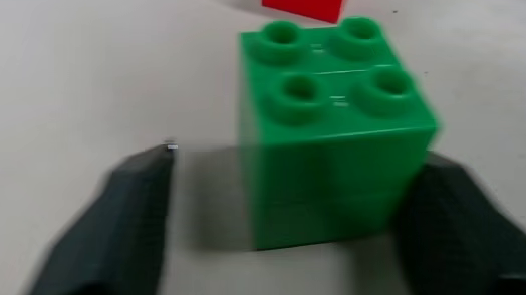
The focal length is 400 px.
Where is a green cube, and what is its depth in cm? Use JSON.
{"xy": [337, 125], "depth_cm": 7.2}
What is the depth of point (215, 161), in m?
0.11
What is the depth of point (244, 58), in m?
0.09
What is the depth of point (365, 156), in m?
0.07
